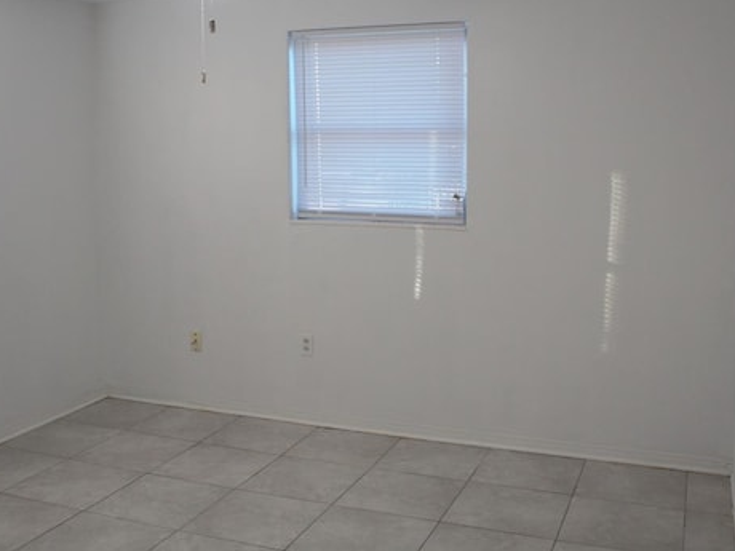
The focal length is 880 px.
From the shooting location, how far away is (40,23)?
173 inches

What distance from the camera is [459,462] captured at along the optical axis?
413cm

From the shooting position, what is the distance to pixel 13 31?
13.8 ft

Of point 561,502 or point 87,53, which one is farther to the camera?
point 87,53

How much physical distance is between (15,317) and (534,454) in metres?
2.65

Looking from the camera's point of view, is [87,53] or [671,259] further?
[87,53]

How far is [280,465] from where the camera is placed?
407 centimetres

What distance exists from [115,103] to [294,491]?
240cm

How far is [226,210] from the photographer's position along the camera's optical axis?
15.2 feet

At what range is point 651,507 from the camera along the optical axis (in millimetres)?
3651

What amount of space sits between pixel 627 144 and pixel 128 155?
8.62 ft

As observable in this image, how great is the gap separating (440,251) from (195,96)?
1553 millimetres

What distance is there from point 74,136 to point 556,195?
2.58 metres

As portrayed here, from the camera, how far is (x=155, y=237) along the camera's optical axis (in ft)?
15.8

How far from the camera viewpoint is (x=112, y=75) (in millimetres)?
4776

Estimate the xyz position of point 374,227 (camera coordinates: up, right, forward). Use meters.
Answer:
(0.24, 0.03, 4.37)

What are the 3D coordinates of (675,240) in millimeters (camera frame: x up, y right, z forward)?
(154, 1335, 3911)

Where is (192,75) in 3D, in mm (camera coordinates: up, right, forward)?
(1063, -931, 4601)

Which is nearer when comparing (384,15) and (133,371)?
(384,15)

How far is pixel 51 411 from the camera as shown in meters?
4.67

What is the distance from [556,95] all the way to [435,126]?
0.59 m
